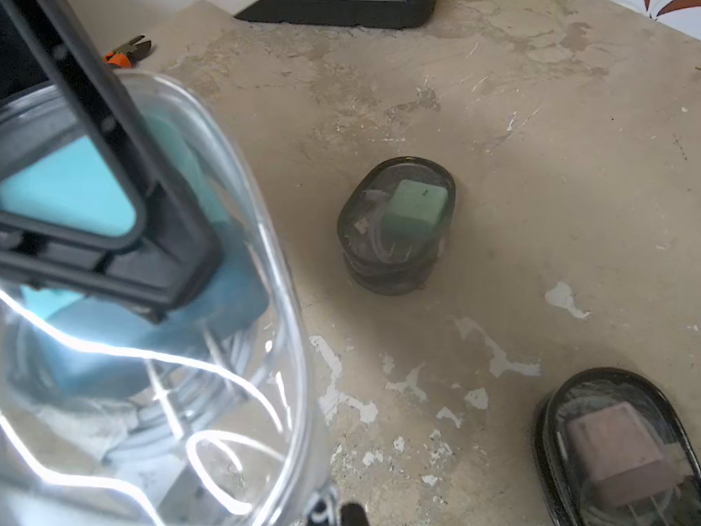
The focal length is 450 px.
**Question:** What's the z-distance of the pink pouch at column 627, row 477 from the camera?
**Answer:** 24.1 cm.

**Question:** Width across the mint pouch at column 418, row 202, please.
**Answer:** 4.2 cm.

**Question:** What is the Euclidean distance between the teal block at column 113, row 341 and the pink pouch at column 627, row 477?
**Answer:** 27.0 cm.

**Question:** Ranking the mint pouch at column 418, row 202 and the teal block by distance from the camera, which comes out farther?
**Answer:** The mint pouch.

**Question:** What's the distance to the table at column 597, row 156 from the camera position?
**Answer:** 38.7 cm.

